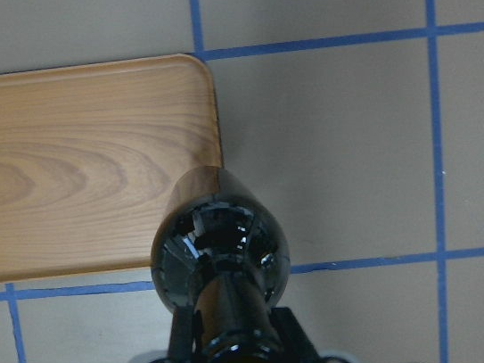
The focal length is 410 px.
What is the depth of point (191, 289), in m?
0.187
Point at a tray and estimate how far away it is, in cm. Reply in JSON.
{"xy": [59, 162], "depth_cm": 45.0}
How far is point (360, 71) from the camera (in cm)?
43.6
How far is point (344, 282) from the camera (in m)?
0.465
